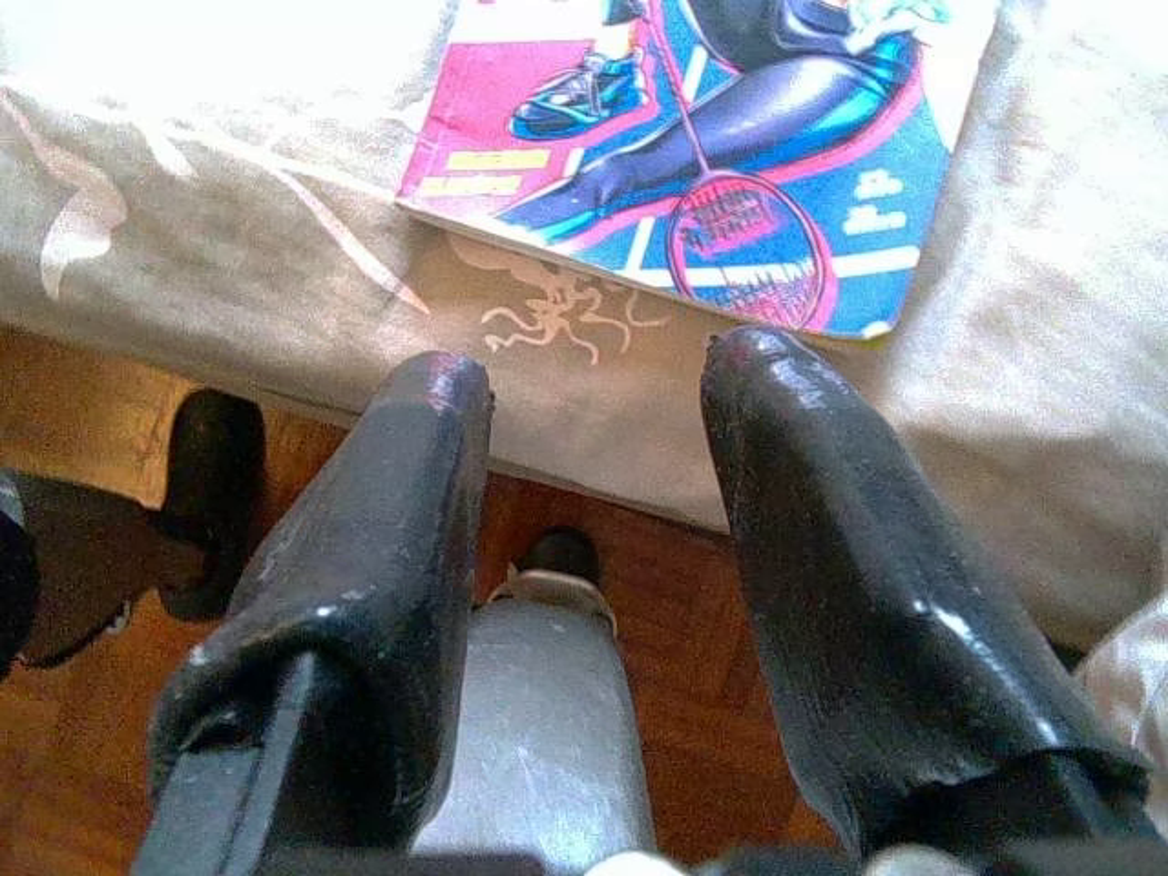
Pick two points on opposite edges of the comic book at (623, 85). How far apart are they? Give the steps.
Actual size ≈ 14.7 cm
Edge pixels: (452, 33), (940, 182)
Size in pixels = √((940 − 452)² + (182 − 33)²) = 510 px
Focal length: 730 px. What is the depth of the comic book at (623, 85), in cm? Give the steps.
Distance from the camera = focal length × actual size ÷ size in pixels = 730 × 14.7 ÷ 510 = 21.0 cm
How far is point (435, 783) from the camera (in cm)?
6.6
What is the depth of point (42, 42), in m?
0.21
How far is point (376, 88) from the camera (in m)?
0.21
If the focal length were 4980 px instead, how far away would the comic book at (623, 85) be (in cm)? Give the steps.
Distance from the camera = focal length × actual size ÷ size in pixels = 4980 × 14.7 ÷ 510 = 143.5 cm
